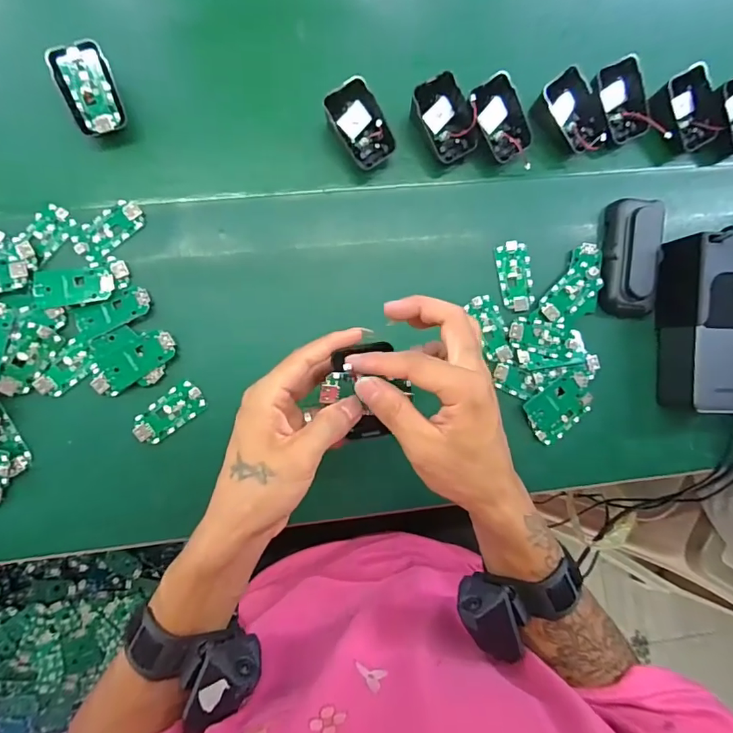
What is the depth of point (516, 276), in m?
0.442
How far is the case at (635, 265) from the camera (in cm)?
44.4
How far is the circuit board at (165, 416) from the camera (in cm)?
41.6
